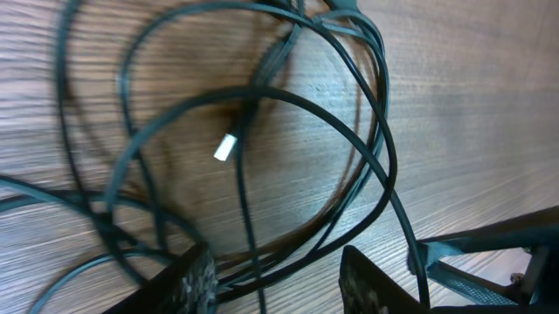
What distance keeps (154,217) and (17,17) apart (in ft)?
0.29

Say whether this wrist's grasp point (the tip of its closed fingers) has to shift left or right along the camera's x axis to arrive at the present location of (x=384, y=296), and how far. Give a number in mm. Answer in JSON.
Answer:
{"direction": "right", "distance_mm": 24}

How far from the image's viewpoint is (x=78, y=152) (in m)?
0.11

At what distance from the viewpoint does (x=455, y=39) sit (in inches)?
8.95

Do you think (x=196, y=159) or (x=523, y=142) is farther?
(x=523, y=142)

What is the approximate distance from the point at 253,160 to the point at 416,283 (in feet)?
0.86

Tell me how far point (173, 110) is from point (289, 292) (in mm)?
147

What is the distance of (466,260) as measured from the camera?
0.37 metres

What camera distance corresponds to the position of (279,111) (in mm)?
155

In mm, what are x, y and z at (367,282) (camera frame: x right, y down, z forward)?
(21, 30, 69)

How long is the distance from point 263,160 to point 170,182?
0.05m

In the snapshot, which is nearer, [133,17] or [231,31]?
[133,17]

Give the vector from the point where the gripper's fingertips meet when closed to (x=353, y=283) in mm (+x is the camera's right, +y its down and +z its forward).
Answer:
(22, 2, -15)

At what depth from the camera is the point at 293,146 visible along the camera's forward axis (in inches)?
6.55

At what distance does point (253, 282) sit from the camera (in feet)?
0.58

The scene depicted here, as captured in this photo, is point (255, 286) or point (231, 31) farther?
point (255, 286)

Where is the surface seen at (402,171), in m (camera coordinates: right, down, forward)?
(0.101, 0.011, 0.234)

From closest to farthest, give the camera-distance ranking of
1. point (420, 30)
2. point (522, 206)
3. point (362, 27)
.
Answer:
1. point (362, 27)
2. point (420, 30)
3. point (522, 206)

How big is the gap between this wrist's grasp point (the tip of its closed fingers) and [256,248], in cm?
8.0

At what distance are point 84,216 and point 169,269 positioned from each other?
0.229 ft

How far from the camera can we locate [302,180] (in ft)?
0.58

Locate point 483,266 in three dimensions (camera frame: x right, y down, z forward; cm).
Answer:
(30.4, 16.2, 41.9)

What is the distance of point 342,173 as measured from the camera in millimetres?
195

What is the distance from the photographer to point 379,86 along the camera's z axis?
19.3cm

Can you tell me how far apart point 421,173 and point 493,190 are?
0.595ft

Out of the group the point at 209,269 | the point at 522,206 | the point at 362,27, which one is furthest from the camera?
the point at 522,206

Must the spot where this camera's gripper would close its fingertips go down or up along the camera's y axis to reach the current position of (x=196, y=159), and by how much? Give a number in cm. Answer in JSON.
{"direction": "up", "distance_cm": 3.3}
